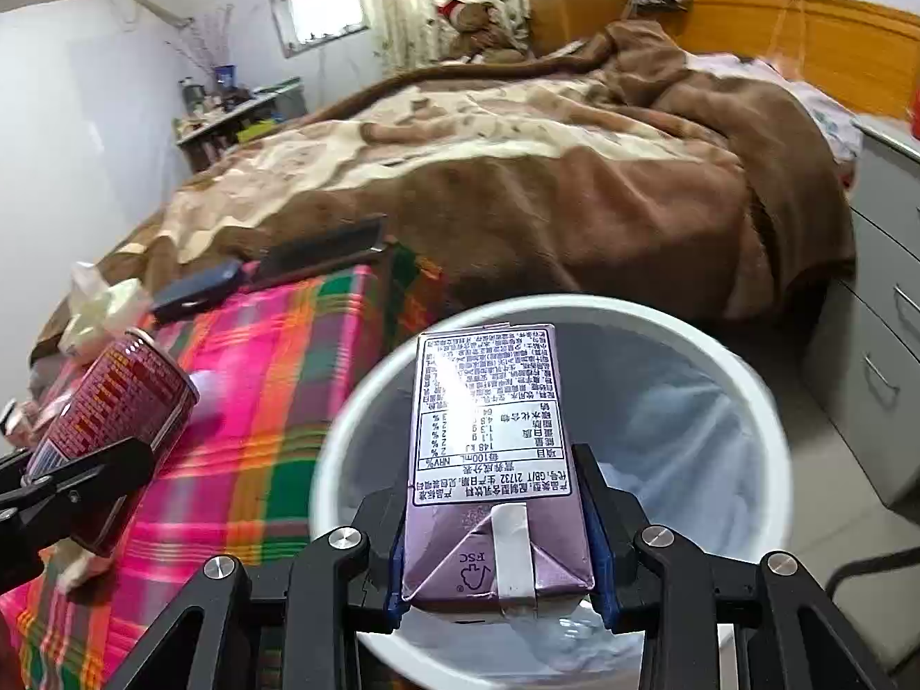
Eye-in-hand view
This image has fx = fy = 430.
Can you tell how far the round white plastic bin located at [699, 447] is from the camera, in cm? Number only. 23.2
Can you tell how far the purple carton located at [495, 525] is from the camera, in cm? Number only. 7.6
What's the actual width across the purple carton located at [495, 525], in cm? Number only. 3.3
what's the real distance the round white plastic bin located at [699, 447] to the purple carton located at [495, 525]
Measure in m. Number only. 0.200
